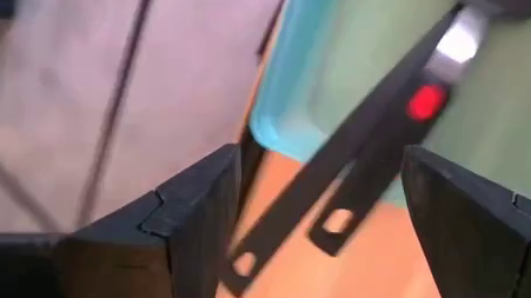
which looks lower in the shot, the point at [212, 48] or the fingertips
The fingertips
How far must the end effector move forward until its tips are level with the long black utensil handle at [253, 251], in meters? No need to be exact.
Approx. 0.09 meters
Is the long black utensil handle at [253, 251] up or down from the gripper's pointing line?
Down
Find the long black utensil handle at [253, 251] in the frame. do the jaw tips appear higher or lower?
Higher
